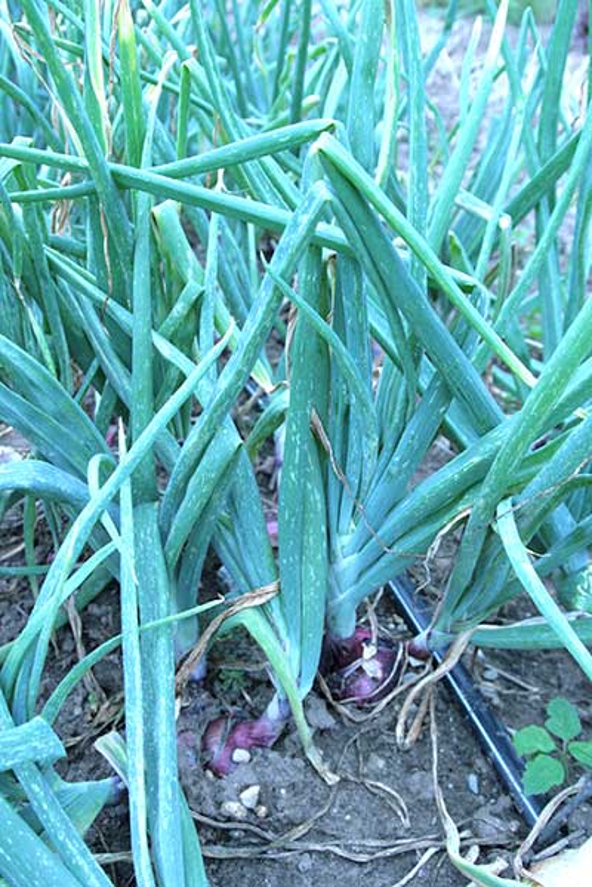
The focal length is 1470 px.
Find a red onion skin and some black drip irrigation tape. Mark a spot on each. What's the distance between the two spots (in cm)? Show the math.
Red onion skin: at (239, 738), depth: about 106.5 cm
Black drip irrigation tape: at (463, 696), depth: about 110.4 cm
Offset across the image: about 16.9 cm
Depth offset = 110.4 - 106.5 = 3.9 cm
Distance = sqrt(offset across the image^2 + depth offset^2) = sqrt(16.9^2 + 3.9^2) = 17.3 cm
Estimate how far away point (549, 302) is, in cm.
116.7
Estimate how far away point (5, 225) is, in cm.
99.9
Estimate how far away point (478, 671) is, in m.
1.147
